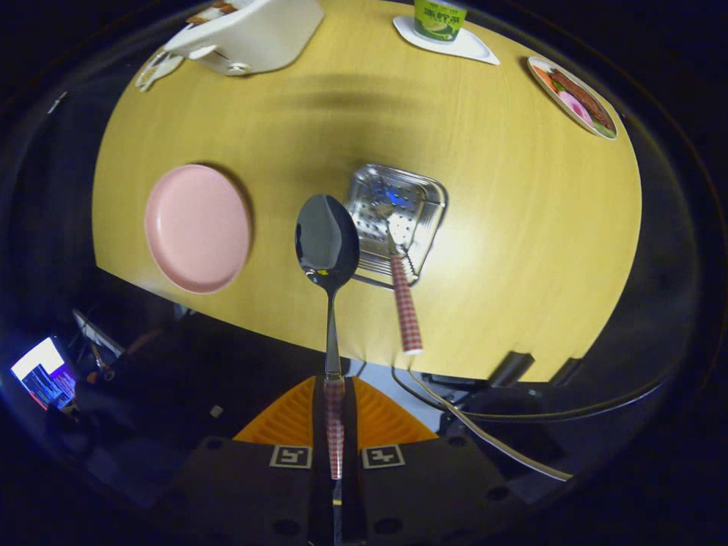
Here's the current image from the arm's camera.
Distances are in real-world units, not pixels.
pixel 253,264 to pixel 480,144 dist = 13 inches
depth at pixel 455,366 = 13 inches
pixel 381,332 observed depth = 13 inches
